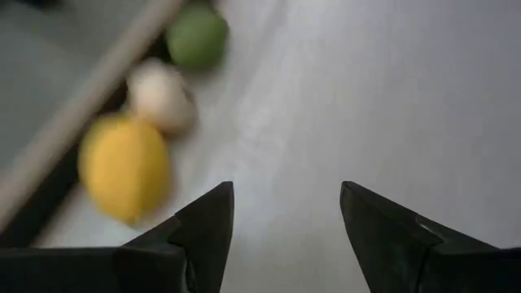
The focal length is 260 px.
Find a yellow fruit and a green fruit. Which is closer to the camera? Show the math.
Yellow fruit: at (126, 166), depth: about 14.7 cm
Green fruit: at (197, 37), depth: about 20.1 cm
Compare the depths: 14.7 < 20.1
Answer: yellow fruit
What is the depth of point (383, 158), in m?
0.226
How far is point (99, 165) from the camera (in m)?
0.145
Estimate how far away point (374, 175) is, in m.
0.219
